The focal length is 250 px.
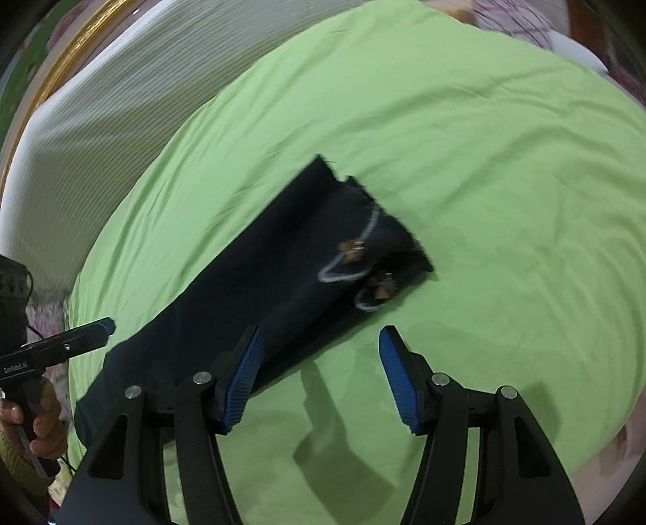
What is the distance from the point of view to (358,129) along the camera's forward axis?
232mm

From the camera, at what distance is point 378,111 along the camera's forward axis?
0.232 metres

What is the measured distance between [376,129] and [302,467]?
1.134ft

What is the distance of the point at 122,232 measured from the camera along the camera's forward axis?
1.247ft

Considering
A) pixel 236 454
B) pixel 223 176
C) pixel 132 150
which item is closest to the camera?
pixel 236 454

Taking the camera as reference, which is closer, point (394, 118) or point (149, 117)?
point (394, 118)

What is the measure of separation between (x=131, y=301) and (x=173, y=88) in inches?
17.38

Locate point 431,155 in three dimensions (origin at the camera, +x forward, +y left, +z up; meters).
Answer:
(0.199, -0.102, 0.105)

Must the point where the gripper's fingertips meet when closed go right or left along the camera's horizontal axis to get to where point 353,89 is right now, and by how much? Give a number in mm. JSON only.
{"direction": "right", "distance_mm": 39}

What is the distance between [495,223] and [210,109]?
470mm

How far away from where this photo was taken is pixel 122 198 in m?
0.441

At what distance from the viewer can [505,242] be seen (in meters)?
0.158

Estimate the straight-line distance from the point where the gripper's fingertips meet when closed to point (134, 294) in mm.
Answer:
354

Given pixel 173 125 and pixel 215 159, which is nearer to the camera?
pixel 215 159

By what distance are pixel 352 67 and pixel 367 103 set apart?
100 mm

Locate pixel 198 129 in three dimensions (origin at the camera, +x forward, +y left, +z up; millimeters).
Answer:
(358, 220, 248)

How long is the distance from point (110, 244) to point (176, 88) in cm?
35.9

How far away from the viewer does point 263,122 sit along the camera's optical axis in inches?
11.18

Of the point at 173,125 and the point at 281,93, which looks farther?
the point at 173,125

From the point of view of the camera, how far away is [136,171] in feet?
1.423

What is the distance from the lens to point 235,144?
29.2cm

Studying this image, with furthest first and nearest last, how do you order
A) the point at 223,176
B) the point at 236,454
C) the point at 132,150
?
the point at 132,150 > the point at 223,176 > the point at 236,454

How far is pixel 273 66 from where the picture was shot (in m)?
0.320

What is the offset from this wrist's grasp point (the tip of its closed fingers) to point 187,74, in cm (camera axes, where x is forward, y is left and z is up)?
(21.8, 28.3, 44.5)

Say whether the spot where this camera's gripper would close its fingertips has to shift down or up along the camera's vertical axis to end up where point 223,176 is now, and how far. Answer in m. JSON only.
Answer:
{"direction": "up", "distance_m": 0.152}

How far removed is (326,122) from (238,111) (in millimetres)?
169

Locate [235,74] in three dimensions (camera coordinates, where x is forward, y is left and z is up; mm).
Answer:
(403, 189, 427)
